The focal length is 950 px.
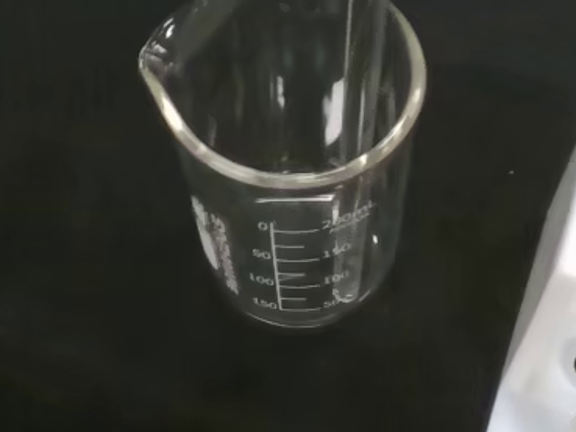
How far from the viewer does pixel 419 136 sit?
0.35 metres

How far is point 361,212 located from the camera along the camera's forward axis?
249mm

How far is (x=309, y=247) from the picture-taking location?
10.10 inches

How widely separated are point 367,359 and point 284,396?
0.03 metres

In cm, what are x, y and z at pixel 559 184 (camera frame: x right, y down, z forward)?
(9.5, -1.1, 33.5)

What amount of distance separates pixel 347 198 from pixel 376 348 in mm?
84

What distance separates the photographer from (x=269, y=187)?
0.748 feet

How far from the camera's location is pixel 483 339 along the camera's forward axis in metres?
0.31

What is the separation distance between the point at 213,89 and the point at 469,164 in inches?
4.39

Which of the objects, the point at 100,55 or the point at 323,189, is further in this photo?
the point at 100,55

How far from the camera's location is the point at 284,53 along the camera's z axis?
0.27 meters

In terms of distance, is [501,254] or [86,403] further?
[501,254]

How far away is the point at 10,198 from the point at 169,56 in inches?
4.48

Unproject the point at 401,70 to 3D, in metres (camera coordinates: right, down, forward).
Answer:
(0.029, -0.038, 0.246)

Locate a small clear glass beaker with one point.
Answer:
(292, 158)

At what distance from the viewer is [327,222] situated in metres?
0.25

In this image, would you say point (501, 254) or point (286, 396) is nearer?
point (286, 396)

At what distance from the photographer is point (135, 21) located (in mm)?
377
